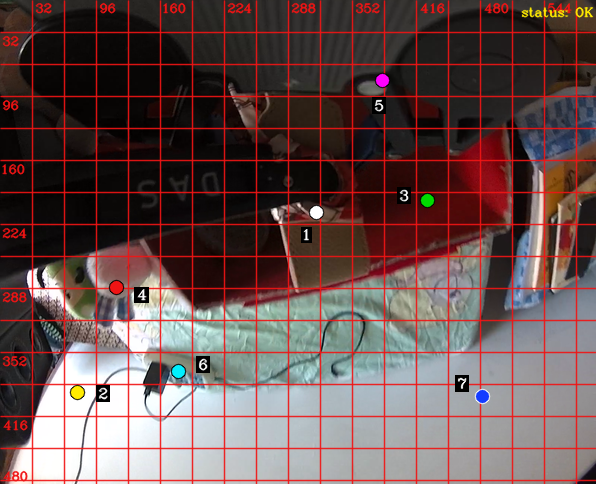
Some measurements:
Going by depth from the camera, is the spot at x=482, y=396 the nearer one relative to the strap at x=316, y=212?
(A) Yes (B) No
(B) No

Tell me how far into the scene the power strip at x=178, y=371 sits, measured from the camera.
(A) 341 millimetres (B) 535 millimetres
(B) 535 millimetres

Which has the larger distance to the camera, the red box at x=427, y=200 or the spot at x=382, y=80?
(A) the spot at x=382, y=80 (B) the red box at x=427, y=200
(B) the red box at x=427, y=200

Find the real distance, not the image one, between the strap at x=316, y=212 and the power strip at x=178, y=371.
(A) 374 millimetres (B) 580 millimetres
(B) 580 millimetres

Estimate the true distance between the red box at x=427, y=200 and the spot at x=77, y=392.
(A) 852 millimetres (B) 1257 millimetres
(B) 1257 millimetres

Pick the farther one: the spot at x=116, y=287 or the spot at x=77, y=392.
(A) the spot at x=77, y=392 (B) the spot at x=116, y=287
(A) the spot at x=77, y=392

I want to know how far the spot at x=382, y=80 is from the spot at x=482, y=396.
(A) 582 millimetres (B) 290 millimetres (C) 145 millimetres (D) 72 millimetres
(A) 582 millimetres

